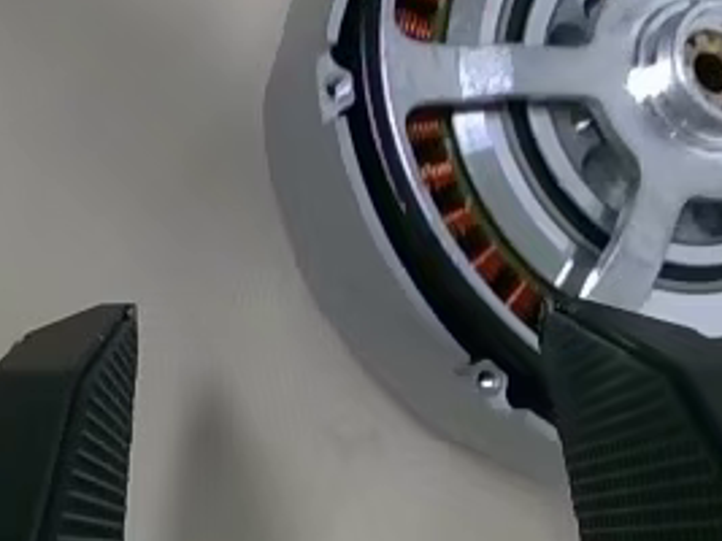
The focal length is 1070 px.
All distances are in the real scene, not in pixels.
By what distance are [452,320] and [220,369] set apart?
0.030 m

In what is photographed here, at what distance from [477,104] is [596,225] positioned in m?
0.021

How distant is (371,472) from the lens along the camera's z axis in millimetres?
137

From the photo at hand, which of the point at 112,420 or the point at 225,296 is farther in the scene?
the point at 225,296

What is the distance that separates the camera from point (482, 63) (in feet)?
0.418

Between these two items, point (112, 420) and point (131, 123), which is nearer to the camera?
point (112, 420)

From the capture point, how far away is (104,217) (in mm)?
131

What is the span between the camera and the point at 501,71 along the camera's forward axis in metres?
0.128

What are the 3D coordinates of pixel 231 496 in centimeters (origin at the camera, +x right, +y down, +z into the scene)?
(-1.6, 2.7, 13.0)

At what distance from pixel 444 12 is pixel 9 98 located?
0.179 ft

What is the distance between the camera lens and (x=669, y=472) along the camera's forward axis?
0.255 ft

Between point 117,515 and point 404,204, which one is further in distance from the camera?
point 404,204

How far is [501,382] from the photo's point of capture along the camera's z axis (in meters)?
0.126

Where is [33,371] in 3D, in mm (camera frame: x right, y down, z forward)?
(-24, 8, 77)

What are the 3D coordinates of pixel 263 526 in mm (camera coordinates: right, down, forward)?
(-12, 31, 130)

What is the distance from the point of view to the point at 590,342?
9.3 cm

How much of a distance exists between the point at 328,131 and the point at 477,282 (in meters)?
0.024

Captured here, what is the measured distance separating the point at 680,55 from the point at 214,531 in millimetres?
79

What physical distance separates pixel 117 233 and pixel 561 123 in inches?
2.18

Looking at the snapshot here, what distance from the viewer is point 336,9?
0.125m

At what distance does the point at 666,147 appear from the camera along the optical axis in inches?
5.21
